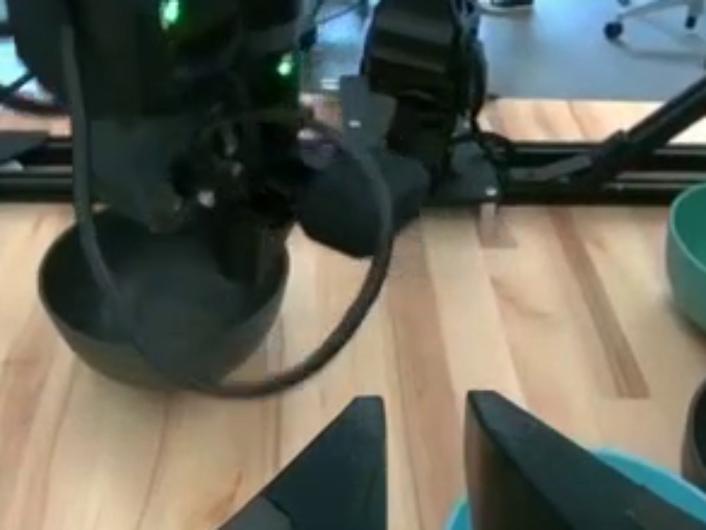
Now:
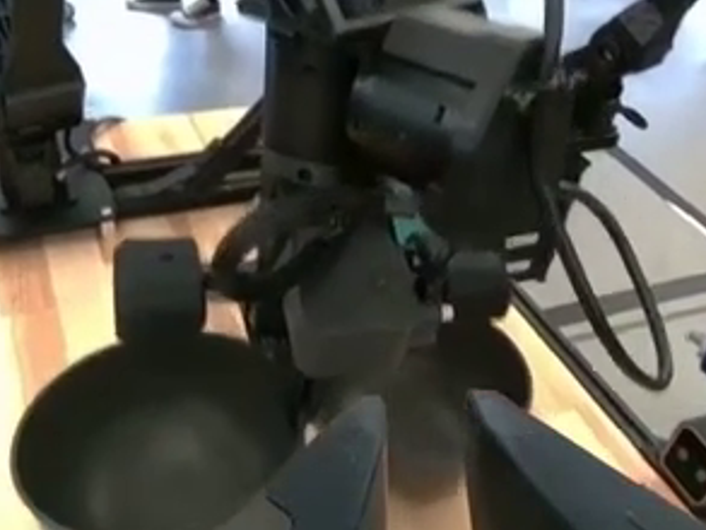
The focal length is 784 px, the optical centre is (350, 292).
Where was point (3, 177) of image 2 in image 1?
[393, 138]
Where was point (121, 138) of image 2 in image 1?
[497, 115]
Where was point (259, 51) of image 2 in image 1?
[577, 47]
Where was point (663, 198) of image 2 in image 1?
out of view
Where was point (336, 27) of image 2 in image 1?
moved
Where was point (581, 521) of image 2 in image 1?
on the gripper
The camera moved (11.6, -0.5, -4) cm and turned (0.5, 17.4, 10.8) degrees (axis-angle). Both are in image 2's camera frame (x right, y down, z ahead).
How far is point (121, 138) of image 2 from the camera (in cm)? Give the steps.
In image 1: (497, 115)
Lens distortion: small
With the camera's turn undone = (497, 115) rotated by (-0.5, -17.4, -10.8) degrees = (223, 121)
Parallax in x = 223 - 121 = 102 px
Pixels from centre = 223 - 350 = -127 px
Depth = (focal length * move right - pixels from centre * move ahead) / parallax = (784 * 11.6 - (-127) * (-4)) / 102 = (9094.4 - 508) / 102 = 8586.4 / 102 = 84.2 cm
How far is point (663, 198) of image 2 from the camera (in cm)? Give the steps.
In image 1: out of view, so can't triangulate
Depth by eye ~ 249.5 cm
